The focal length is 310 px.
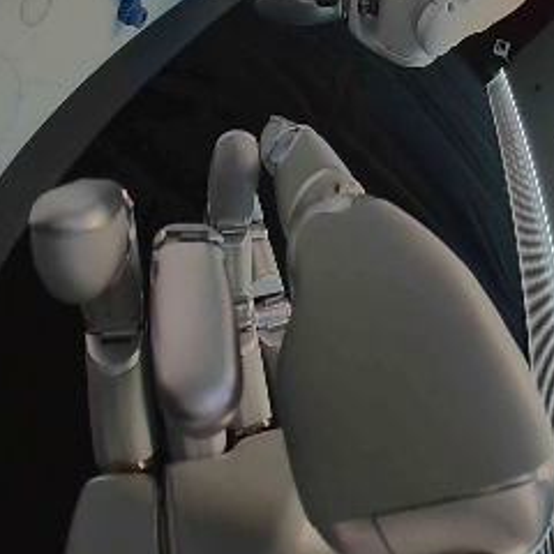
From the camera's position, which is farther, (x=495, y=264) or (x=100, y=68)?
(x=495, y=264)

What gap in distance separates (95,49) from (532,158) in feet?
7.814

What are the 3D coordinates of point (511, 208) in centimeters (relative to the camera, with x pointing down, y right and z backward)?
(-32.8, 148.8, -160.3)

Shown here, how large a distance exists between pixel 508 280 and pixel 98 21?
171.0cm

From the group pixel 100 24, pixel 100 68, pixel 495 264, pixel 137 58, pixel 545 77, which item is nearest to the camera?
pixel 100 24

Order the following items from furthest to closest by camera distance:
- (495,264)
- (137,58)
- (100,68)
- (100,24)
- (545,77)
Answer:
(545,77) → (495,264) → (137,58) → (100,68) → (100,24)

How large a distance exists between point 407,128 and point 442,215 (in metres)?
0.350

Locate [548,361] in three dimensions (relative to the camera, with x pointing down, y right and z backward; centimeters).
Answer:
(34.6, 122.0, -106.5)

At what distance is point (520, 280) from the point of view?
136.4 centimetres

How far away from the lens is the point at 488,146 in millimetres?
1718

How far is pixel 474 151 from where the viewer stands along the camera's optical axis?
1536mm

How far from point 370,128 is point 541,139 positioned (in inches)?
62.02

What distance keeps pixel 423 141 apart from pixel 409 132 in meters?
0.097

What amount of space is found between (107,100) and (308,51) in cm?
93.0

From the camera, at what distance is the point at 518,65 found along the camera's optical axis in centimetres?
200.0

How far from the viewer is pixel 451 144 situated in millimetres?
1398

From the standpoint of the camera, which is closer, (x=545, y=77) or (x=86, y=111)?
(x=86, y=111)

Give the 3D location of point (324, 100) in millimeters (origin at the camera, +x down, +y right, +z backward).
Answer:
(-480, 153, -978)

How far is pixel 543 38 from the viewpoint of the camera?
1.776 m

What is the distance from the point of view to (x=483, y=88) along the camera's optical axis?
2.233 meters

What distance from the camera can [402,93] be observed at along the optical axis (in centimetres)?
129.6

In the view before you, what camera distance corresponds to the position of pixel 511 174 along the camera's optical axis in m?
1.708
